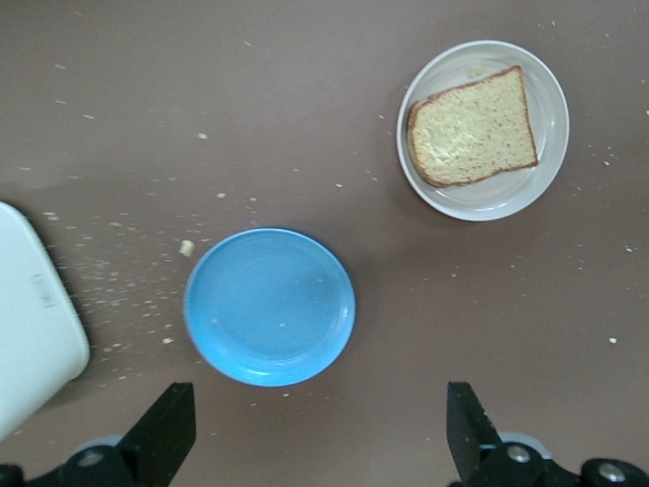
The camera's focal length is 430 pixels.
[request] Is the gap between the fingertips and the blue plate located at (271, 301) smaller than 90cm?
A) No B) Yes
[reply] B
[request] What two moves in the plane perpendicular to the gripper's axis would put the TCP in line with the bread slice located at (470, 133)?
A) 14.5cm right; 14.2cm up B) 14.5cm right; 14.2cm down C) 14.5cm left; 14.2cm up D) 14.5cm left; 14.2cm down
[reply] A
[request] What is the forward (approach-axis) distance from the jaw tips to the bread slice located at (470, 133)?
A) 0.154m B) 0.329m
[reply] B
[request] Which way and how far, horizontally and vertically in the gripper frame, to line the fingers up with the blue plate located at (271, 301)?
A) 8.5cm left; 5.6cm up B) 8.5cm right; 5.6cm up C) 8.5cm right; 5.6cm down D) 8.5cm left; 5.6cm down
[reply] D
